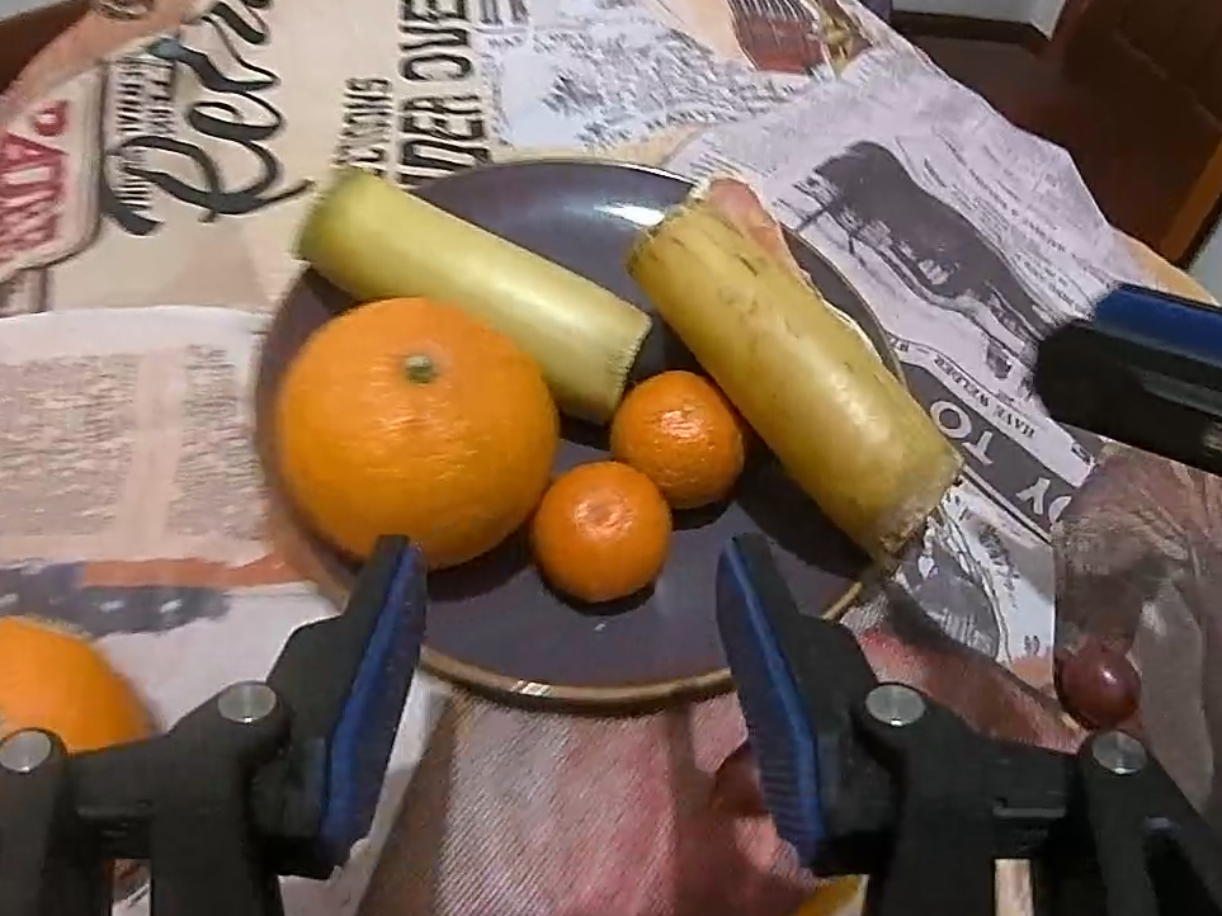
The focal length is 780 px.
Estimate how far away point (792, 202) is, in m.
0.300
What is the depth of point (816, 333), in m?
0.184
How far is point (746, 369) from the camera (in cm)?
18.9
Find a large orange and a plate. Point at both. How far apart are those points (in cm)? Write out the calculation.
Large orange: at (415, 424), depth ≈ 16.1 cm
Plate: at (506, 636), depth ≈ 17.7 cm
Difference across the image ≈ 5.5 cm
Depth difference = 17.7 − 16.1 = 1.6 cm
Distance = √(difference across the image² + depth difference²) = √(5.5² + 1.6²) = 5.7 cm
